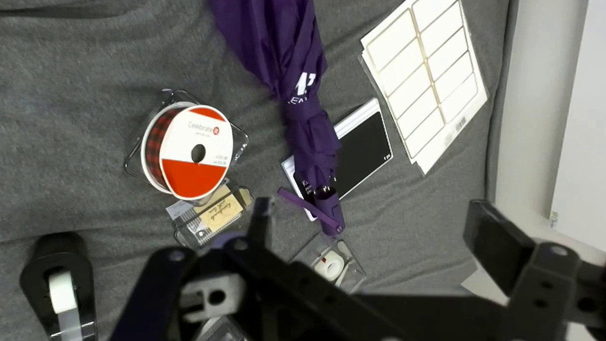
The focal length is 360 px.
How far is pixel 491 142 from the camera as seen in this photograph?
33.45 inches

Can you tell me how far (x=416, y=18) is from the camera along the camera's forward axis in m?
0.60

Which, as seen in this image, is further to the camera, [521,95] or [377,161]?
[521,95]

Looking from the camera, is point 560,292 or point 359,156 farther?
point 359,156

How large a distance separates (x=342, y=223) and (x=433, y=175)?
29.7 centimetres

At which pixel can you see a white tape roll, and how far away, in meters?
(331, 266), 0.639 meters

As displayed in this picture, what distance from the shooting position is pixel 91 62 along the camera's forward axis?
0.38 m

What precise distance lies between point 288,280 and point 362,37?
0.53m

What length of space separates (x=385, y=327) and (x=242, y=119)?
1.433 ft

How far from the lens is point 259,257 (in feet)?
0.36

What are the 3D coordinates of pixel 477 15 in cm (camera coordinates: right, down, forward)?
(32.9, -29.0, 67.4)

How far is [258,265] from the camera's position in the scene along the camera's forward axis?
0.10m

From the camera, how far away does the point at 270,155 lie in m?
0.53

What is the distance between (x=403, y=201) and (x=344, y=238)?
0.520ft

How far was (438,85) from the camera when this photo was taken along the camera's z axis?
0.68m

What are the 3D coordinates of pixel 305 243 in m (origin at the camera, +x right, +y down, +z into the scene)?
(0.004, 0.128, 0.628)

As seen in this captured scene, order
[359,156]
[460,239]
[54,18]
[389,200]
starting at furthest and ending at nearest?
[460,239], [389,200], [359,156], [54,18]

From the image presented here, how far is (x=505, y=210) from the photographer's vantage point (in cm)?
93.0
